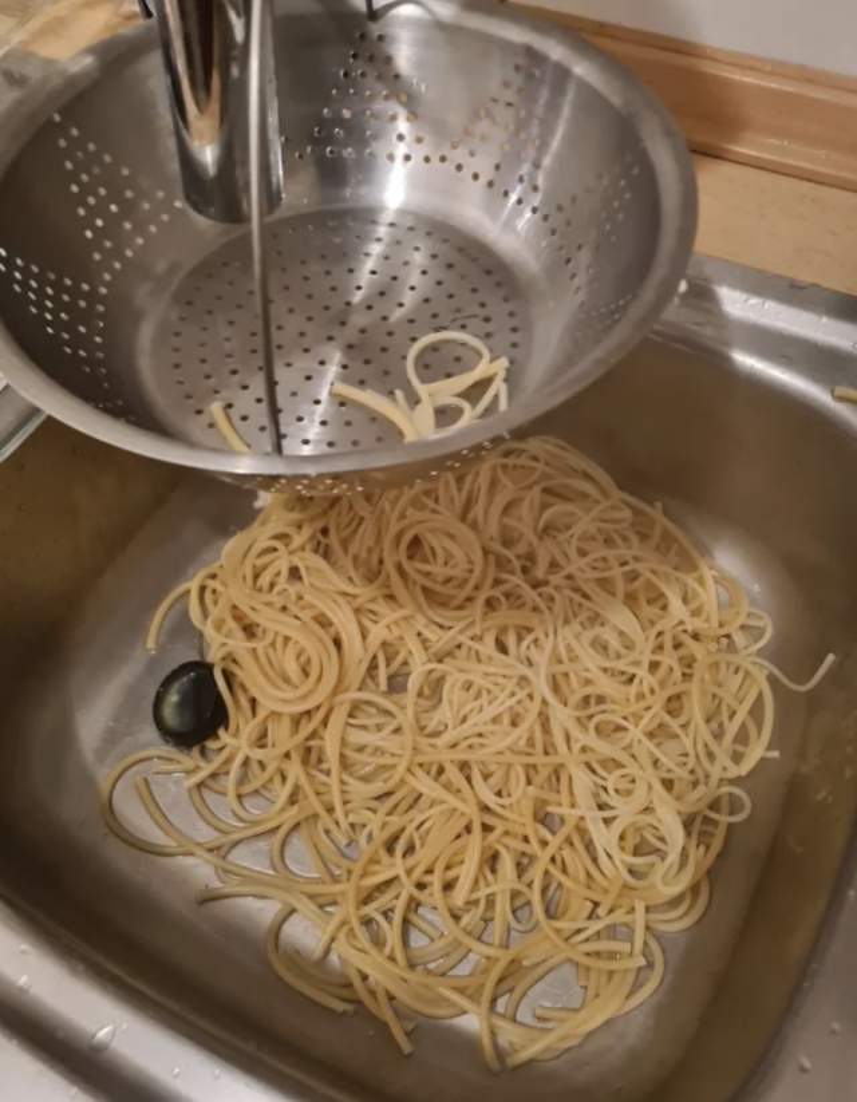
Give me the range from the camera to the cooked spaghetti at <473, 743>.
0.572 m.
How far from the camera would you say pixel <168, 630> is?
0.621 m.
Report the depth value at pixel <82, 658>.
0.604 m.
